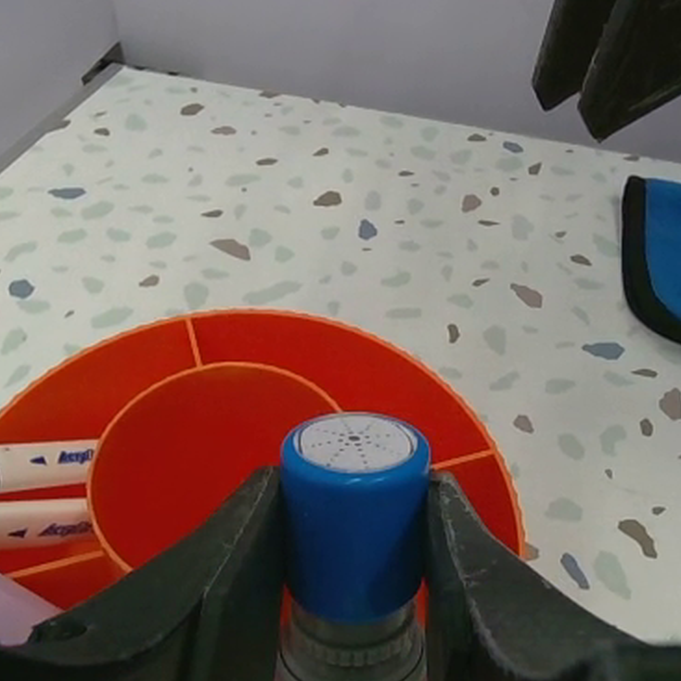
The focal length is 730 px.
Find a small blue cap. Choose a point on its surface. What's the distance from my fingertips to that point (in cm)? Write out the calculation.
Where the fingertips would meet: pixel (355, 487), depth ≈ 14.8 cm
Small blue cap: pixel (353, 468), depth ≈ 12.2 cm
Forward = object depth − fingertip depth = 12.2 − 14.8 = -2.6 cm
Right of the fingertips ≈ 0.1 cm
Down from the fingertips ≈ -0.7 cm
Straight-line distance = √(forward² + right² + down²) = √((-2.6)² + 0.1² + (-0.7)²) = 2.7 cm
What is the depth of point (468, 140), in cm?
51.3
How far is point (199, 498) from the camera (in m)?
0.195
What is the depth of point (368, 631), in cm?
12.9
